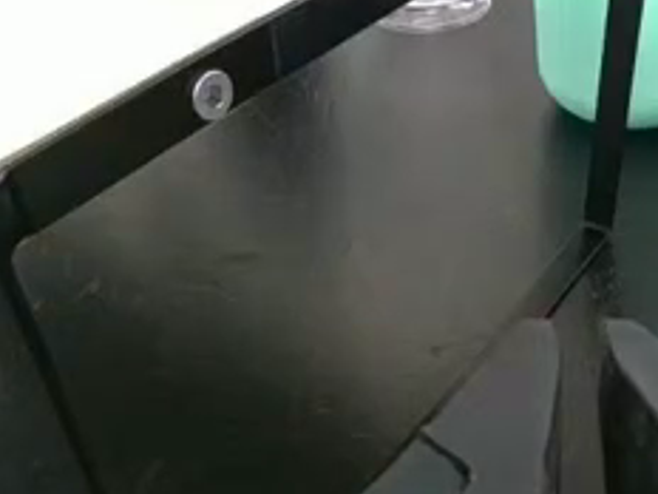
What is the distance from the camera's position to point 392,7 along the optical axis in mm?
165

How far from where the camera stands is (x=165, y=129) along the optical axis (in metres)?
0.14

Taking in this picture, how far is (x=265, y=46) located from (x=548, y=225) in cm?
21.9

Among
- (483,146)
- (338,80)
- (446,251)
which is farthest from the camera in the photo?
(338,80)

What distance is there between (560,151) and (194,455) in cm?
19.6

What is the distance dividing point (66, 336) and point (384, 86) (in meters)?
0.20

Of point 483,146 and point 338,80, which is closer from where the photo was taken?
point 483,146

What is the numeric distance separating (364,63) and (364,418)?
0.802 feet

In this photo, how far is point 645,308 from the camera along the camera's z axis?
0.30 meters

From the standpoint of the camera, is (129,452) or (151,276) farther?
(151,276)

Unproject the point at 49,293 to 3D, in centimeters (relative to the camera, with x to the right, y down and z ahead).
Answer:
(-9.9, 1.6, 35.9)

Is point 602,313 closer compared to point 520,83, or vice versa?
point 602,313

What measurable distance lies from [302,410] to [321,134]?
6.67 inches

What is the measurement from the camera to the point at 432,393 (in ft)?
0.93

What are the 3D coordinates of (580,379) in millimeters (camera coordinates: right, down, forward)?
(78, 41, 279)

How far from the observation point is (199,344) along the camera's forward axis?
32.2 centimetres

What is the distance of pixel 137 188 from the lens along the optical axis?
41.0 cm

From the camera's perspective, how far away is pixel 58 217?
12.7 cm

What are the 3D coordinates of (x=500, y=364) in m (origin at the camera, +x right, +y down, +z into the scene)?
(0.017, 0.012, 0.089)

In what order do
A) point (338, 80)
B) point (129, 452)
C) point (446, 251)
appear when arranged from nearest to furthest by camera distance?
1. point (129, 452)
2. point (446, 251)
3. point (338, 80)

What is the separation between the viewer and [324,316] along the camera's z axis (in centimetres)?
32.3

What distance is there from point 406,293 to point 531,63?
0.18 m

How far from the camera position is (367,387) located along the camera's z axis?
0.29 m
